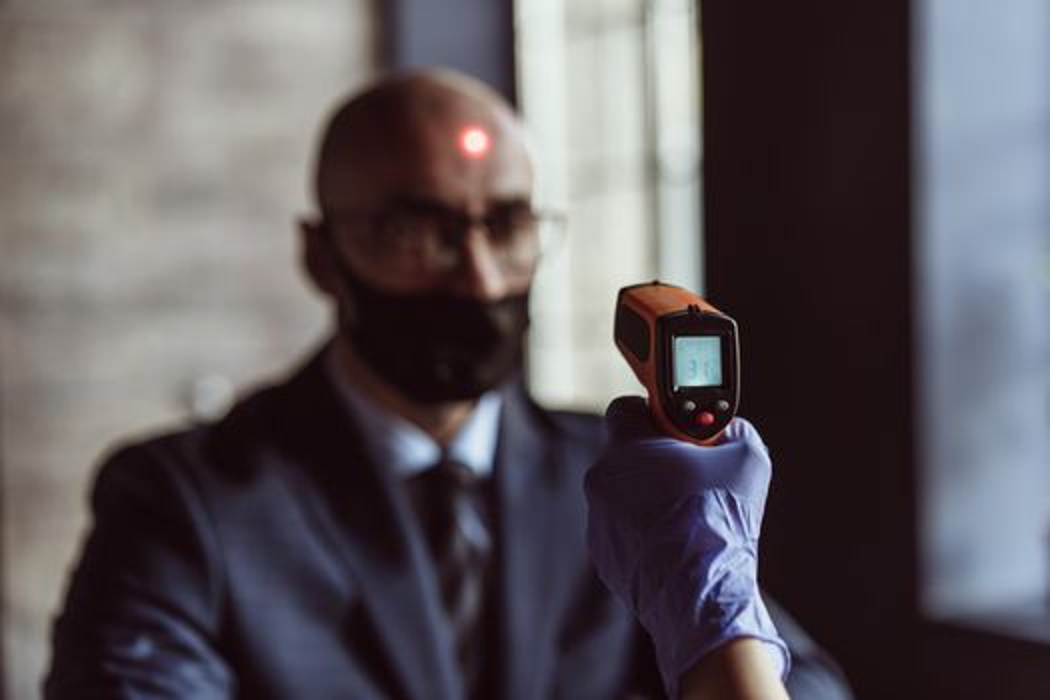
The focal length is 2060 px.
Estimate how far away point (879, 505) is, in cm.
182.9
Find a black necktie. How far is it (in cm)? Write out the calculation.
Pixel: (457, 553)
Endpoints: (443, 459), (477, 687)
Size in the image = sqrt((477 - 443)^2 + (687 - 459)^2) = 231 px
Real size: about 15.7 cm
Distance from the camera = focal length * real size / size in the image = 2060 * 15.7 / 231 = 140.0 cm
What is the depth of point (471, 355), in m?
1.34
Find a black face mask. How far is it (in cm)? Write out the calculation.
Pixel: (437, 341)
Endpoints: (341, 321), (521, 355)
Size in the image = sqrt((521 - 341)^2 + (355 - 321)^2) = 183 px
Real size: about 12.0 cm
Distance from the camera = focal length * real size / size in the image = 2060 * 12.0 / 183 = 135.1 cm
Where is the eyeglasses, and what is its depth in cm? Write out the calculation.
Pixel: (447, 237)
Endpoints: (329, 223), (559, 237)
Size in the image = sqrt((559 - 329)^2 + (237 - 223)^2) = 230 px
Real size: about 15.0 cm
Distance from the camera = focal length * real size / size in the image = 2060 * 15.0 / 230 = 134.3 cm
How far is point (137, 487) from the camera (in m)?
1.37
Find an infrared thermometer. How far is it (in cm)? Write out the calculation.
Pixel: (681, 359)
Endpoints: (643, 285), (717, 441)
Size in the image = sqrt((717 - 643)^2 + (441 - 285)^2) = 173 px
Real size: about 7.2 cm
Distance from the camera = focal length * real size / size in the image = 2060 * 7.2 / 173 = 85.7 cm
